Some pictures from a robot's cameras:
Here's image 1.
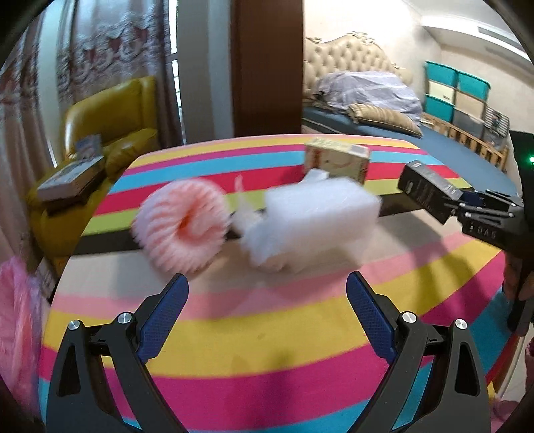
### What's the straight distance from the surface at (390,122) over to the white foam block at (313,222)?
1453 mm.

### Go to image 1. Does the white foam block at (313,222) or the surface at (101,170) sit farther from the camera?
The surface at (101,170).

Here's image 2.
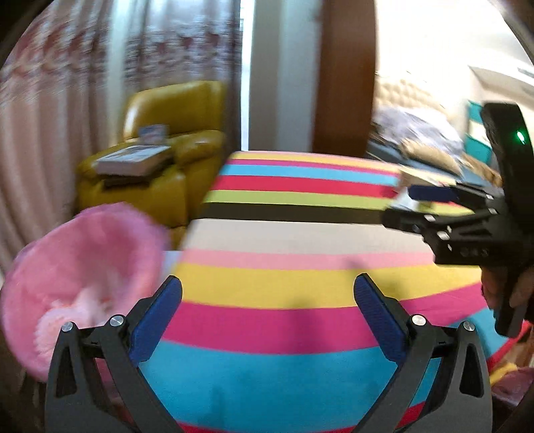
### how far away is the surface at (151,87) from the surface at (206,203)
1787 mm.

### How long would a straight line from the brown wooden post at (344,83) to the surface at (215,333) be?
877 mm.

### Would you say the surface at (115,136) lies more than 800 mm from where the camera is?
Yes.

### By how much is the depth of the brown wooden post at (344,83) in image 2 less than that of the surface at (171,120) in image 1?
740 mm.

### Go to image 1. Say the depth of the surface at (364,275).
170 mm.

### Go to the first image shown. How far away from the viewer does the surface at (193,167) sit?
348 mm.

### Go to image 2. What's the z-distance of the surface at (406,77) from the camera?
1518 mm.

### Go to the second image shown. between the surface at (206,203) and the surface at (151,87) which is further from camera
The surface at (151,87).

